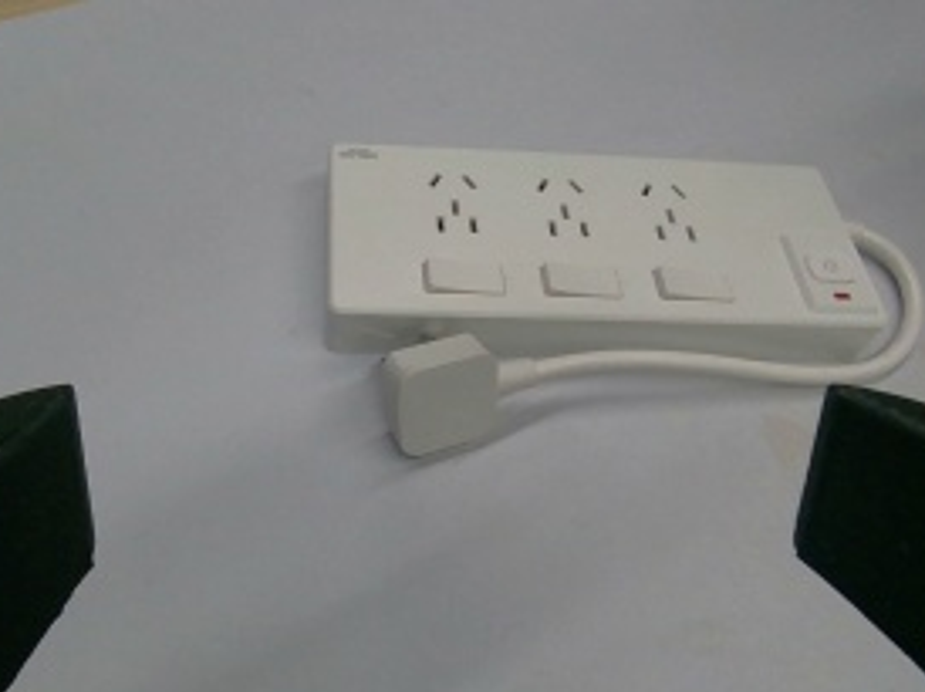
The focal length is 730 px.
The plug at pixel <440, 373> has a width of 0.036 m.
